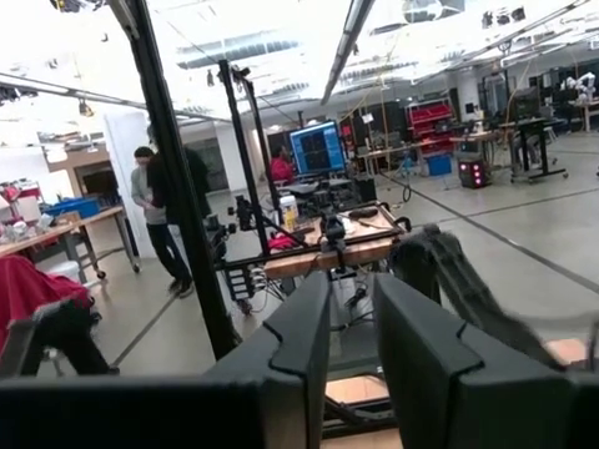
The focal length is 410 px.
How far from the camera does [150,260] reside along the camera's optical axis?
603.0 cm

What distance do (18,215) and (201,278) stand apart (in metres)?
4.30

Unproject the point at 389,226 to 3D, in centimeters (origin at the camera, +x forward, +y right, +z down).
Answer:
(230.7, 52.5, 1.0)

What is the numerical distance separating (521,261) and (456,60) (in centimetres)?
344.1

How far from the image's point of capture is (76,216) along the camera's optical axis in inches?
195.88

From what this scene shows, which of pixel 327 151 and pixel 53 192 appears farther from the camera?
pixel 53 192

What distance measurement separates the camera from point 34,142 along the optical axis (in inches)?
220.11

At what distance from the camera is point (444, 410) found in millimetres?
65

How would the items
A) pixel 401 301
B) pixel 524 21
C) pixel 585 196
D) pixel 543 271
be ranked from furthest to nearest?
pixel 524 21, pixel 585 196, pixel 543 271, pixel 401 301

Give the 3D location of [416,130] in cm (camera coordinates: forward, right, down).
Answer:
(610.1, 179.9, -144.8)

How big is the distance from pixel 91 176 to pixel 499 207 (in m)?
5.61

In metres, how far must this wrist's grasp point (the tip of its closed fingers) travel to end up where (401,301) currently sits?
0.02

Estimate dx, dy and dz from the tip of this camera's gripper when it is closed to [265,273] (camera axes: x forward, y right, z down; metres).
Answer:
(1.945, -0.184, 0.230)

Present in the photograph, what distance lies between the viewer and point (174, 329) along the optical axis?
358.6 centimetres

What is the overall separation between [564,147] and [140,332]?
20.610 ft

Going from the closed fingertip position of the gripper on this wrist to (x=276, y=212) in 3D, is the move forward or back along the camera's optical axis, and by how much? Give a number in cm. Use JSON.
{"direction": "forward", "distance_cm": 278.4}

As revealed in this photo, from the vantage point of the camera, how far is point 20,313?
234.0 cm

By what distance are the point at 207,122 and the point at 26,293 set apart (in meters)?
3.86

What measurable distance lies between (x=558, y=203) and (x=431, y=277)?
16.128 ft

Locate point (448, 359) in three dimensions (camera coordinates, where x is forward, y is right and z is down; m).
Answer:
(0.063, 0.024, 0.022)

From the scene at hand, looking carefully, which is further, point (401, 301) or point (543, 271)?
point (543, 271)

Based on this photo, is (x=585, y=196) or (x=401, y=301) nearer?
(x=401, y=301)

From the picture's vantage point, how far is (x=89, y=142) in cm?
581.2

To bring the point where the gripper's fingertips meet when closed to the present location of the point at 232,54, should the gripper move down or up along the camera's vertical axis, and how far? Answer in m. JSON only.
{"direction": "up", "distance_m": 2.270}

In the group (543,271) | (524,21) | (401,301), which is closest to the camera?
(401,301)

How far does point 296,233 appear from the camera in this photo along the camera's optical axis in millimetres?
2453

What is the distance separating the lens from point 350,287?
3.16 m
